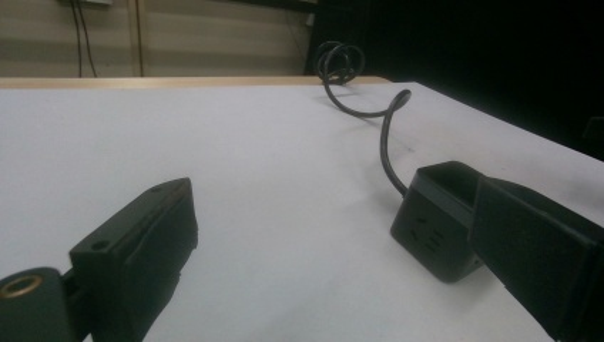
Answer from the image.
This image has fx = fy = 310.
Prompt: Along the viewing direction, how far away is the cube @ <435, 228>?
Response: Relative to the camera, the cube @ <435, 228> sits at a depth of 20 centimeters.

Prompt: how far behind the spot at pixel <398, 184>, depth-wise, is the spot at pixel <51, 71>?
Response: The spot at pixel <51, 71> sits deeper in the scene than the spot at pixel <398, 184>, by 85 centimeters.

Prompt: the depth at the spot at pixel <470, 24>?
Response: The distance between the lens and the spot at pixel <470, 24> is 88 centimeters.

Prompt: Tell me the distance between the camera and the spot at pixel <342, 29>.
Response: Seen from the camera, the spot at pixel <342, 29> lies at a depth of 147 centimeters.

